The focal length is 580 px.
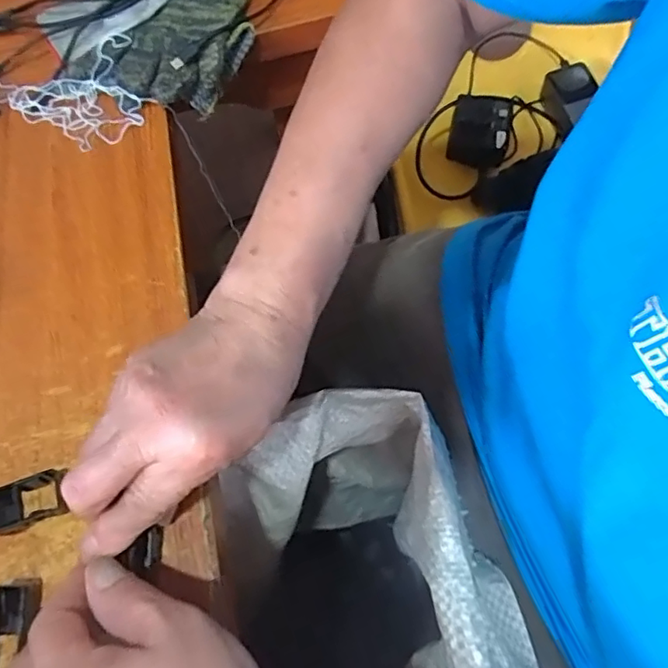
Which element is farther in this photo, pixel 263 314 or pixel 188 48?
pixel 188 48

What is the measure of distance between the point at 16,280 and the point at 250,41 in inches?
10.18

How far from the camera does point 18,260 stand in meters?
0.390

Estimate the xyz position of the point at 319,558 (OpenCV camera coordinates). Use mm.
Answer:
(-21, 257, 741)

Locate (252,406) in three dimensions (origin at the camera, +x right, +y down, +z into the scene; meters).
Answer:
(-0.039, 0.031, 0.277)

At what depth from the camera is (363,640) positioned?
705 mm

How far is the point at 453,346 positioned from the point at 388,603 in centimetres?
42.9

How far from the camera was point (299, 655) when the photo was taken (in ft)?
2.238

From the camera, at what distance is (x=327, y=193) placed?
298mm

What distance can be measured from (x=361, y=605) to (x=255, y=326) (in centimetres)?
53.5

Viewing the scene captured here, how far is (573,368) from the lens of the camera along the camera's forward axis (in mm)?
281

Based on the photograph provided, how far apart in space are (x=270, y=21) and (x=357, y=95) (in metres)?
0.218

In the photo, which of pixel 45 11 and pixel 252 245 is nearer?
pixel 252 245

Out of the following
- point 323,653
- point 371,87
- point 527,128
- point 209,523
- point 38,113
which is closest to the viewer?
point 371,87

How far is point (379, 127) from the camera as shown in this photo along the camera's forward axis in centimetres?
30.1

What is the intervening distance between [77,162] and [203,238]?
0.584 metres

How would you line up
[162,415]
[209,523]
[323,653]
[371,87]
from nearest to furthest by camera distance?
1. [162,415]
2. [371,87]
3. [209,523]
4. [323,653]

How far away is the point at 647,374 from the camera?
9.22 inches

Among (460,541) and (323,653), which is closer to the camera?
(460,541)

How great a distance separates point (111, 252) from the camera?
388 millimetres

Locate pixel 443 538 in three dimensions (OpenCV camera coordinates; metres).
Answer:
(0.055, 0.103, 0.329)

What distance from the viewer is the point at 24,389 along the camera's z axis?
35.6cm

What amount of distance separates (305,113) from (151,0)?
247 mm
